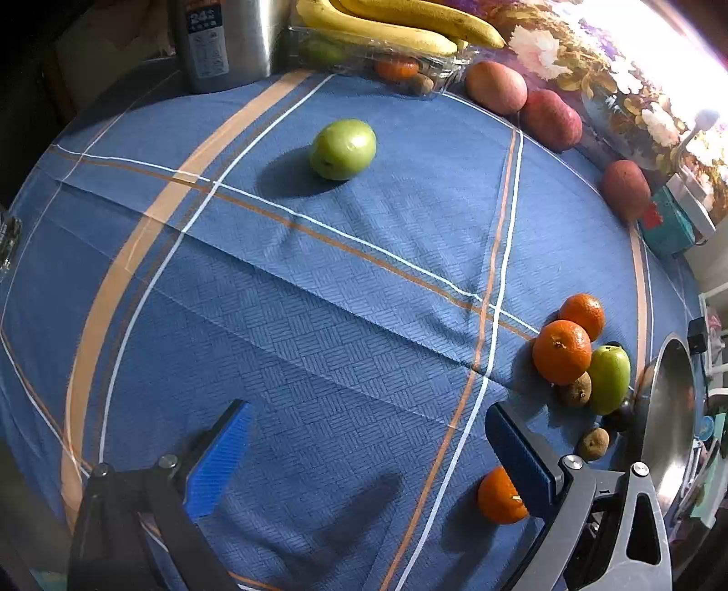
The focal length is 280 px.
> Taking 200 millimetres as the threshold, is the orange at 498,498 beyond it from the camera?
No.
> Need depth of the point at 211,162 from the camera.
About 156 millimetres.
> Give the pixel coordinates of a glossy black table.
Glossy black table not found.
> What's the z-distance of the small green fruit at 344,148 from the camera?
About 139 millimetres.
